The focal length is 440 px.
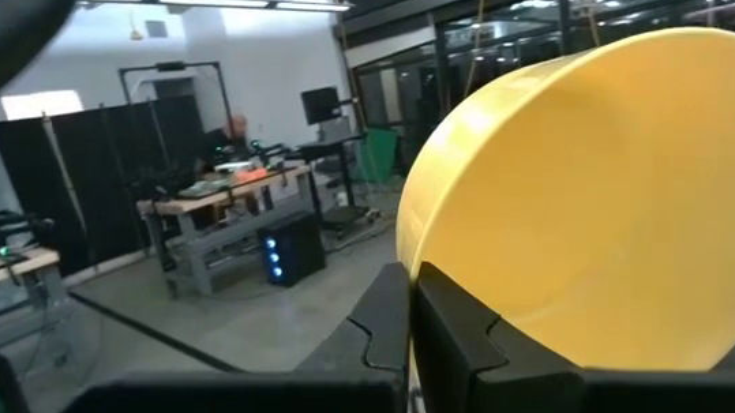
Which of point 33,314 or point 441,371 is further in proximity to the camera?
point 33,314

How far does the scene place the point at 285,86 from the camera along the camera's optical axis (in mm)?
5215

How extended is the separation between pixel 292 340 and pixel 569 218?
2738mm

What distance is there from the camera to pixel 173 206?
3188 mm

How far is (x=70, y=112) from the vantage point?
4482 millimetres

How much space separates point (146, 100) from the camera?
4.689m

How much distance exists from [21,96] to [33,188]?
0.893 m

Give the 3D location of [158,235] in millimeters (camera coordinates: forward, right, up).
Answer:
(3521, -1662, -229)

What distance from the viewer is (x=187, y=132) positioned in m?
4.998

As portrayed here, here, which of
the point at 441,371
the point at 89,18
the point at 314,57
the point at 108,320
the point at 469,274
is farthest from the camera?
the point at 314,57

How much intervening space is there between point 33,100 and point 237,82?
6.386 ft

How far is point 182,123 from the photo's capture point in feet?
16.410

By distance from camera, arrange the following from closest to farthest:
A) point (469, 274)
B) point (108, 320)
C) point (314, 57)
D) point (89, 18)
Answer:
point (469, 274), point (108, 320), point (89, 18), point (314, 57)

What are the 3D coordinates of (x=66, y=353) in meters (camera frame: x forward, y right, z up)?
(2.701, -1.855, -0.907)

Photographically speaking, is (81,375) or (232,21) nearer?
(81,375)

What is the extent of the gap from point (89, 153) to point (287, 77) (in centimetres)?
226.4

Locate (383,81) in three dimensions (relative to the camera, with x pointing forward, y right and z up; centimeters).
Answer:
(544.1, 20.4, 154.3)

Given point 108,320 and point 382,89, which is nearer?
point 108,320

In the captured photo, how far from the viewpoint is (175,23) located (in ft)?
15.562

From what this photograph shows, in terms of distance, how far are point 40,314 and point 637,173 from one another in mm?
3118

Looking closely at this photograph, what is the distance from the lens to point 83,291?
4.285m

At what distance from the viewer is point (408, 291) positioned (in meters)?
0.088

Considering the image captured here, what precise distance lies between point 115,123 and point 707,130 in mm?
5372
